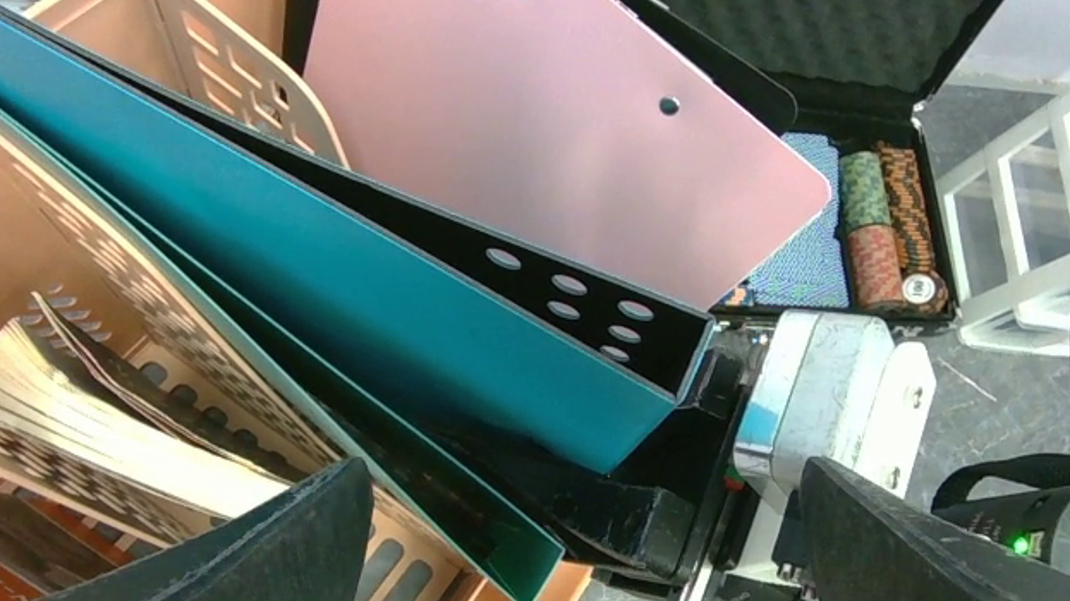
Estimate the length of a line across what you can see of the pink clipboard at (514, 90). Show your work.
Actual span: about 23.0 cm
Edges: (319, 10), (818, 214)
Span in pixels = sqrt((818 - 319)^2 + (214 - 10)^2) = 539 px
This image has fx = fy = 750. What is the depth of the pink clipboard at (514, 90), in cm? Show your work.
Depth = focal length * actual span / span in pixels = 750 * 23.0 / 539 = 32.0 cm
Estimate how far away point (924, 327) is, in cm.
62.6
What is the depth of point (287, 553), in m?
0.107
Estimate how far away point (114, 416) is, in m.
0.268
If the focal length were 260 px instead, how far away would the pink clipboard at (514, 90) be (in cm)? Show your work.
Depth = focal length * actual span / span in pixels = 260 * 23.0 / 539 = 11.1 cm
